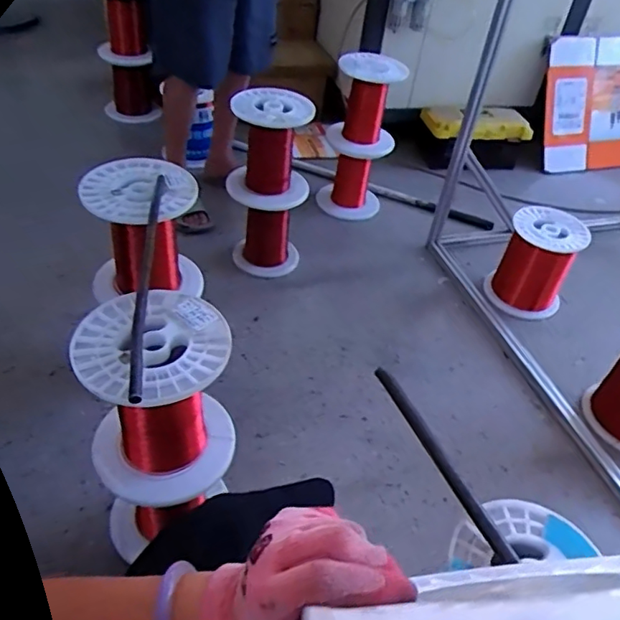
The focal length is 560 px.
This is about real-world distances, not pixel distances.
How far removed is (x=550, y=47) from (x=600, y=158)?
50.6 cm

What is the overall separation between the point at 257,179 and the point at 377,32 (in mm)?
822

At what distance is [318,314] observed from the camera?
58.59 inches

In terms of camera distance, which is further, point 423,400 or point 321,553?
point 423,400

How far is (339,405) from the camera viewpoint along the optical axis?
1255 mm

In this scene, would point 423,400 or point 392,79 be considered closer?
point 423,400

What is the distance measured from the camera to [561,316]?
1.572m

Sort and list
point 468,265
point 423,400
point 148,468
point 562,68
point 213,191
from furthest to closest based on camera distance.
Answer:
point 562,68 → point 213,191 → point 468,265 → point 423,400 → point 148,468

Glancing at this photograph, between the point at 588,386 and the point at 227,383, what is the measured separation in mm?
878

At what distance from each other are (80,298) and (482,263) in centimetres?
112.9

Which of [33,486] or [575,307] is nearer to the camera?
[33,486]

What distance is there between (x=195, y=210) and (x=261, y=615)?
154.0cm

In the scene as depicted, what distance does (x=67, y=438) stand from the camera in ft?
3.656

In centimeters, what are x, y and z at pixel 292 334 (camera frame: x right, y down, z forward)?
(-4.5, 6.2, 143.2)

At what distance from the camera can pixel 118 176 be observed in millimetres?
1037

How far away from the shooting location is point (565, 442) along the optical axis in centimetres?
122.7

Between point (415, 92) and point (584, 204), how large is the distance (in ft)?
2.474

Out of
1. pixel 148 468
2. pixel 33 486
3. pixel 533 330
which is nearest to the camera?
pixel 148 468

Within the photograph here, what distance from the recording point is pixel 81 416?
3.793 feet

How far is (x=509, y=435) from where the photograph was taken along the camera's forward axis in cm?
122.6

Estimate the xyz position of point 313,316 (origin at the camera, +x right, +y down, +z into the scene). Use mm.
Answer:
(10, 16, 1484)

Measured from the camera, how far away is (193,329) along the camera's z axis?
75.8 cm

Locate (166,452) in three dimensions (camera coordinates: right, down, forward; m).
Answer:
(-0.211, 0.210, 0.825)
